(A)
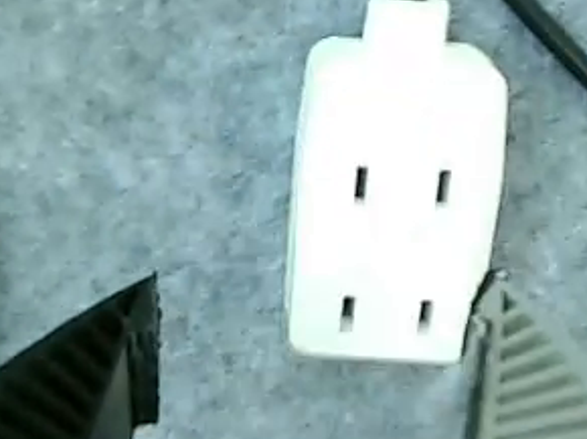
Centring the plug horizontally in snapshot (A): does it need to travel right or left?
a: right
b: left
b
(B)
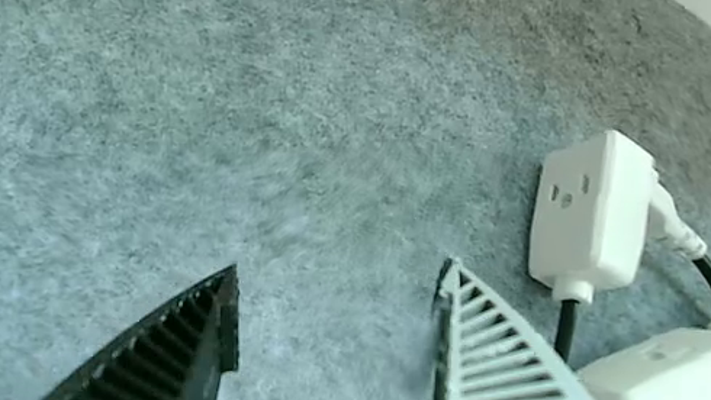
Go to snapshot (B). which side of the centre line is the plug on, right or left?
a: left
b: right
b
